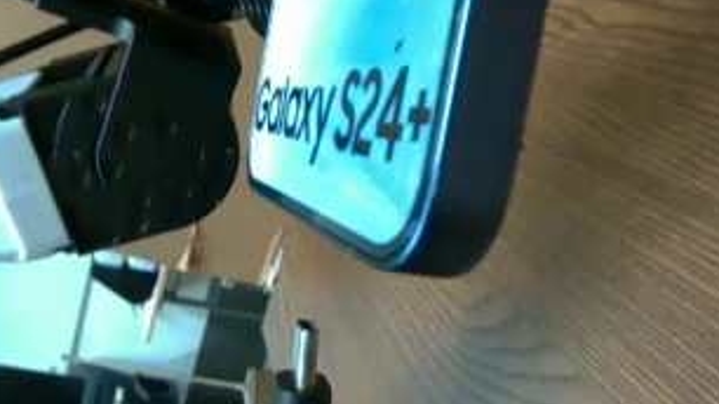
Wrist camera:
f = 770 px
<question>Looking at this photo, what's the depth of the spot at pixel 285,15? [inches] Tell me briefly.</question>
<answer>4.5 inches, roughly.</answer>
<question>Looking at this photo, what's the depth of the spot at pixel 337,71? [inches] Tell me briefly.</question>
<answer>3.4 inches, roughly.</answer>
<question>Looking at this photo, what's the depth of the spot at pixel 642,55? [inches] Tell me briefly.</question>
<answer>13.4 inches, roughly.</answer>
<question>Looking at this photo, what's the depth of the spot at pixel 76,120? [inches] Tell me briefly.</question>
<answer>9.2 inches, roughly.</answer>
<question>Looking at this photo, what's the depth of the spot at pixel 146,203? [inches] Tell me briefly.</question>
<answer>9.7 inches, roughly.</answer>
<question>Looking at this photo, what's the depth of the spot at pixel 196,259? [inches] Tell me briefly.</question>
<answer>35.3 inches, roughly.</answer>
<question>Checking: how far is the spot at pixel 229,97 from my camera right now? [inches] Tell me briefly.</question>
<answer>Approximately 9.4 inches.</answer>
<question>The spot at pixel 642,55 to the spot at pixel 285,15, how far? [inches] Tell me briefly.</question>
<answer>Straight line: 10.4 inches.</answer>
